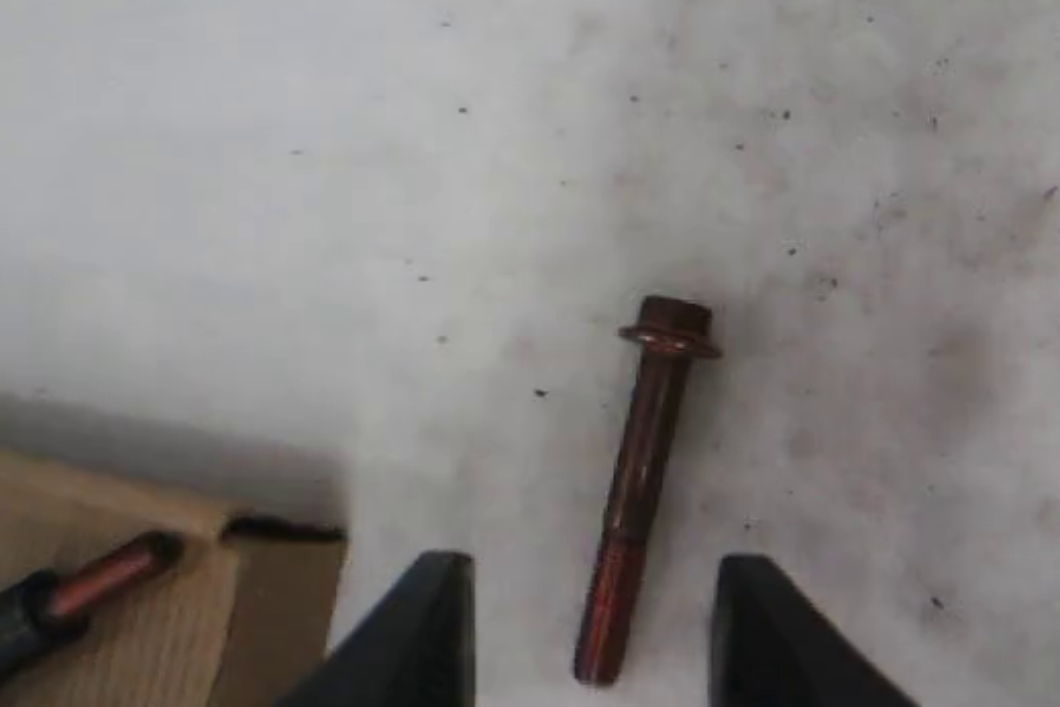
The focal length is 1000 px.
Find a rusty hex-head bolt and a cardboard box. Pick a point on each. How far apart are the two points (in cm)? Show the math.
Rusty hex-head bolt: pixel (673, 329), depth: about 19.1 cm
Cardboard box: pixel (184, 661), depth: about 22.3 cm
Difference across the image: about 12.7 cm
Depth difference = 22.3 - 19.1 = 3.2 cm
Total distance = sqrt(difference across the image^2 + depth difference^2) = sqrt(12.7^2 + 3.2^2) = 13.1 cm
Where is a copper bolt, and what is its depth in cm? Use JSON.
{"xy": [147, 555], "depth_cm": 22.0}
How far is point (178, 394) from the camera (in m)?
0.240
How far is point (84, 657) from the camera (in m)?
0.231
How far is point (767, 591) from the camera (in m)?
0.105
